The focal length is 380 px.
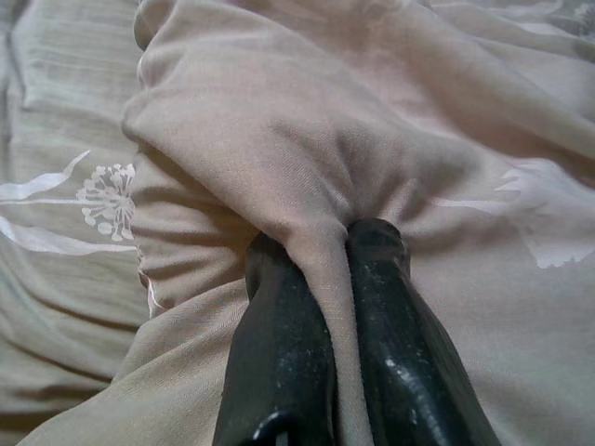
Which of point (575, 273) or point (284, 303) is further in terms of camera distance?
point (575, 273)

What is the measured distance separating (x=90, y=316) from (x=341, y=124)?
225 millimetres

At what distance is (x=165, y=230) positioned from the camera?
0.12 meters

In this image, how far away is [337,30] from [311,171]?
0.10 m

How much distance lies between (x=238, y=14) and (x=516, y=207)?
0.12 m

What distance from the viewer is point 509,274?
4.20 inches

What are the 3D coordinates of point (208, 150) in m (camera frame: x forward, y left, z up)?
(0.087, 0.020, 0.017)

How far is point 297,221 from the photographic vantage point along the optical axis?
0.229 ft

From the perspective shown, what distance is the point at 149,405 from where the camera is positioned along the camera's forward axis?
0.285 ft

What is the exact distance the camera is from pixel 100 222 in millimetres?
269

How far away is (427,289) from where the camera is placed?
106mm

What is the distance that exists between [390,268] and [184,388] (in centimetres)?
5.9

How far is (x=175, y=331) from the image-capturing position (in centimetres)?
10.5

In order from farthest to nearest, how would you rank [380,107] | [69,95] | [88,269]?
[69,95]
[88,269]
[380,107]

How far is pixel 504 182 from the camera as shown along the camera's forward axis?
0.12 m

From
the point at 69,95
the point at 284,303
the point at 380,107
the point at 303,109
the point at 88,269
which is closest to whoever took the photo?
the point at 284,303

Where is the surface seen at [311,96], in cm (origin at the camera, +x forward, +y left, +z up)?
(10.8, -0.4, 3.7)

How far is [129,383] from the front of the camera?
9.6 cm

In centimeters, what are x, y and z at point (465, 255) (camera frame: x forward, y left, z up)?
(11.0, -5.0, -1.0)

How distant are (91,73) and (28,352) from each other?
21.8 cm

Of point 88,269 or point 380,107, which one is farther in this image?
point 88,269

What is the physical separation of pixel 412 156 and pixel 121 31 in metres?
0.32

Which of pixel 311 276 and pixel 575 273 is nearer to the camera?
pixel 311 276
